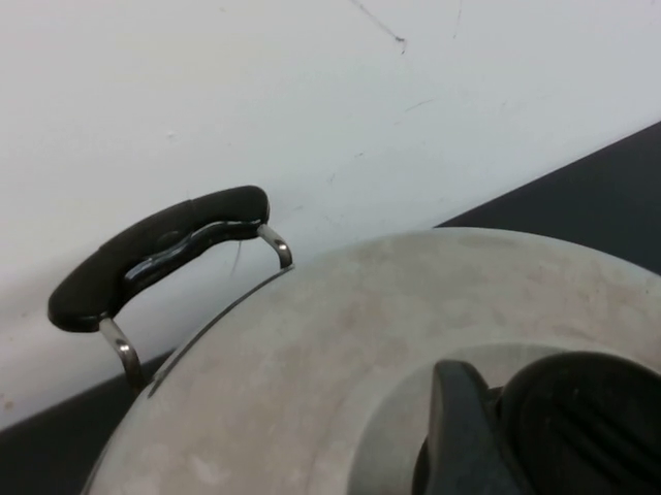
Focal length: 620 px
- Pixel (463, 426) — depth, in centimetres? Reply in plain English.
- Pixel (463, 426) lies at roughly 8.7 centimetres from the camera.
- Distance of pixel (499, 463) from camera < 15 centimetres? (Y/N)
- Y.
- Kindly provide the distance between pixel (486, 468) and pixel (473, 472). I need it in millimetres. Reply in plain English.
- The 3D distance between pixel (486, 468) and pixel (473, 472) comes to 2 millimetres.
